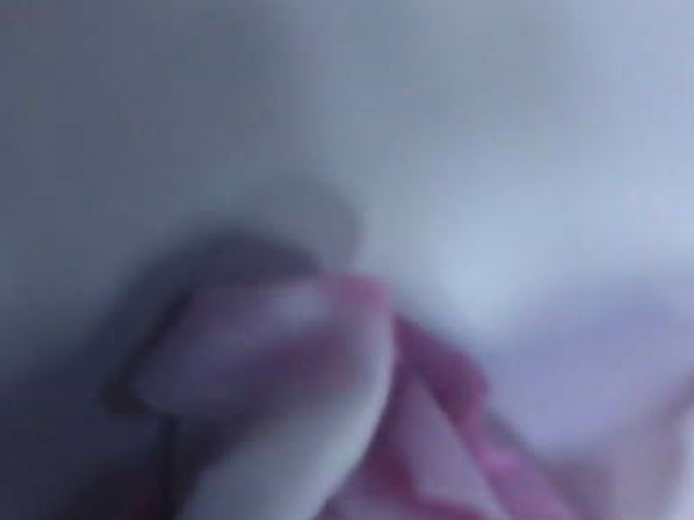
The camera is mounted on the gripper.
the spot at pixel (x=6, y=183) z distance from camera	0.101 metres
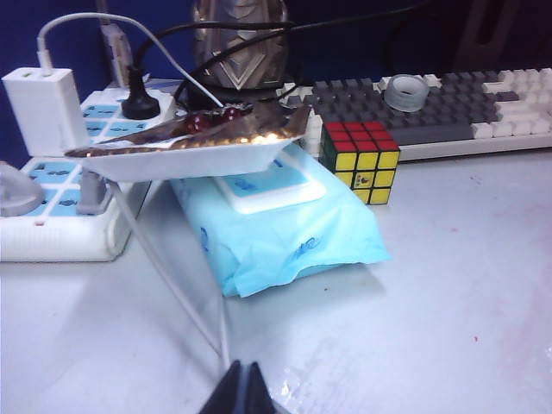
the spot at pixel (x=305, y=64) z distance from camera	0.584 metres
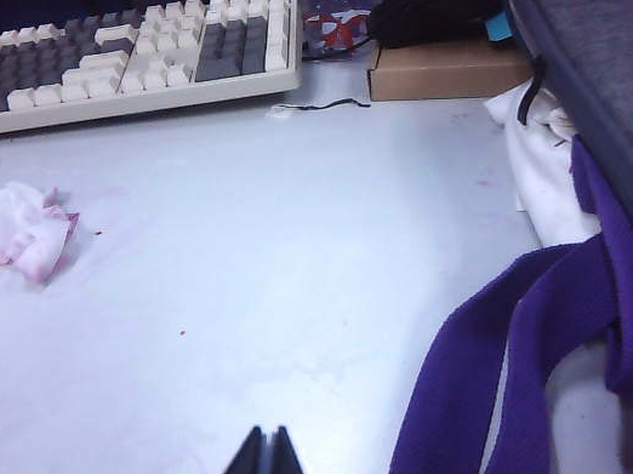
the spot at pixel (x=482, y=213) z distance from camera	0.333 metres
